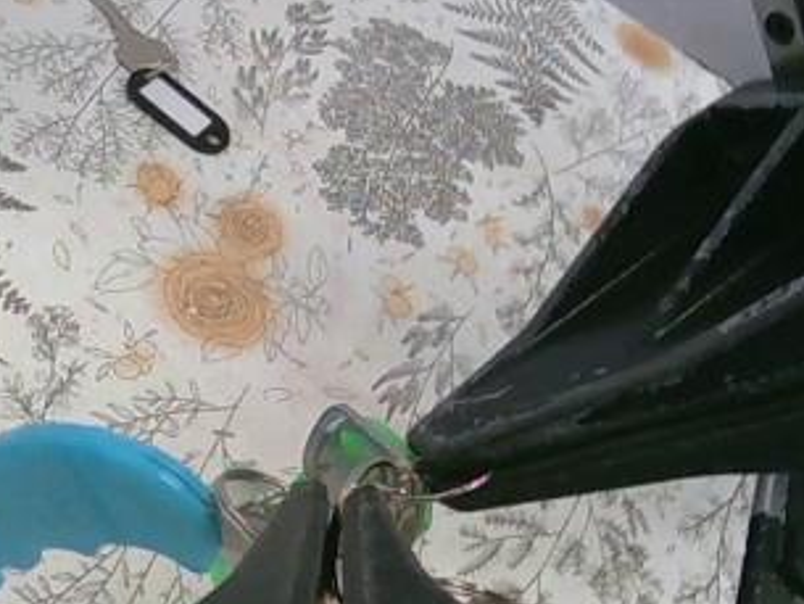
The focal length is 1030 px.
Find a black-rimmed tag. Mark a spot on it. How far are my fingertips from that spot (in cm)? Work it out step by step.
Where the fingertips would meet: pixel (328, 503), depth ≈ 14.9 cm
Black-rimmed tag: pixel (156, 96), depth ≈ 41.6 cm
Ahead = object depth - fingertip depth = 41.6 - 14.9 = 26.7 cm
Right of the fingertips ≈ -7.6 cm
Down from the fingertips ≈ -13.2 cm
Distance = √(ahead² + right² + down²) = √(26.7² + (-7.6)² + (-13.2)²) = 30.7 cm
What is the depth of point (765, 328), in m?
0.131
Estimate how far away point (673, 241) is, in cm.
16.9
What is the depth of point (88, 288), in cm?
35.6
